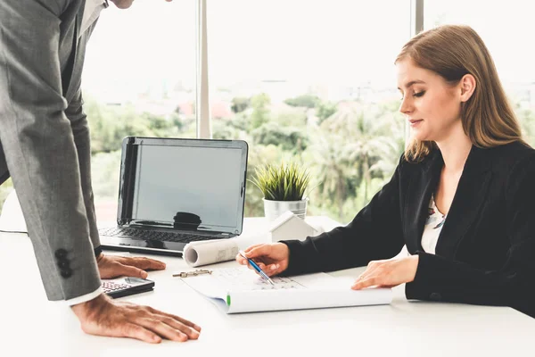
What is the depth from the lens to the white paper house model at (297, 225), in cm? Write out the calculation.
Edges: (269, 235), (319, 232)
Real size across the line of sight ≈ 13.3 cm
Size in pixels = √((319 − 269)² + (235 − 232)²) = 50 px
Focal length ≈ 610 px
Distance from the camera = focal length × real size ÷ size in pixels = 610 × 13.3 ÷ 50 = 162.3 cm
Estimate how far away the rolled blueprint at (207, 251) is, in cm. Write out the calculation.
Edges: (182, 257), (239, 247)
Real size across the line of sight ≈ 13.7 cm
Size in pixels = √((239 − 182)² + (257 − 247)²) = 58 px
Distance from the camera = focal length × real size ÷ size in pixels = 610 × 13.7 ÷ 58 = 144.1 cm
